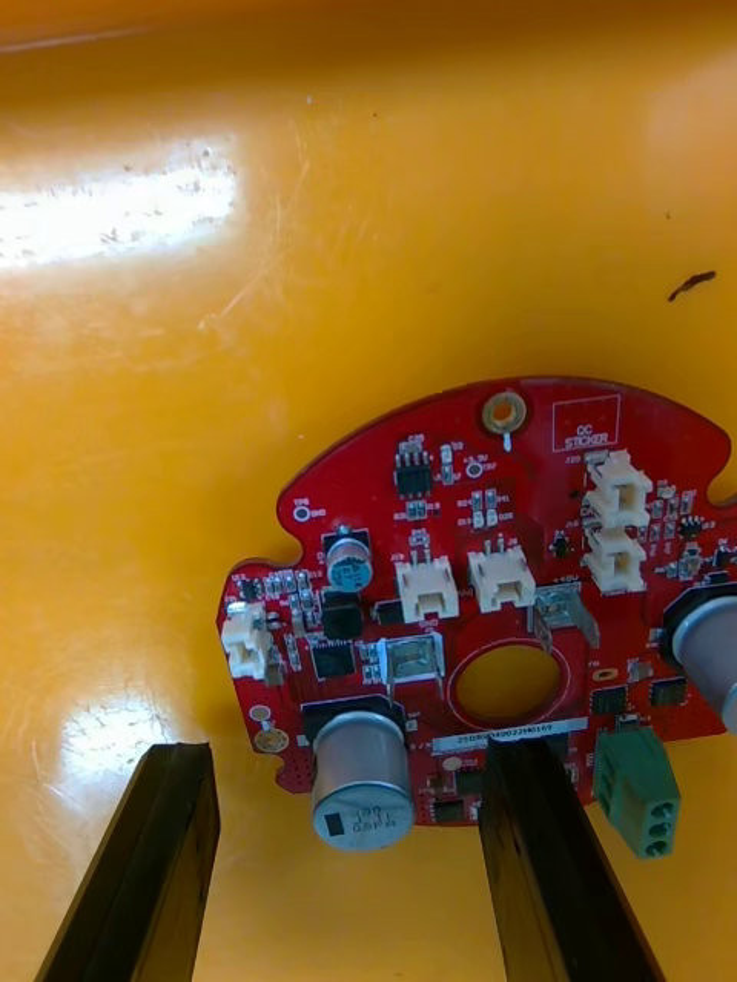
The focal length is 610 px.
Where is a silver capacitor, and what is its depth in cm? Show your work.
Pixel: (364, 790)
Edge pixels: (314, 784), (409, 777)
Size in the image = sqrt((409 - 314)^2 + (784 - 777)^2) = 95 px
Actual size ≈ 1.5 cm
Distance from the camera = focal length * actual size / size in the image = 610 * 1.5 / 95 = 9.6 cm
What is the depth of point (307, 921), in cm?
12.5
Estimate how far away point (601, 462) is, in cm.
8.6
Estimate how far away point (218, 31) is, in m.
0.079
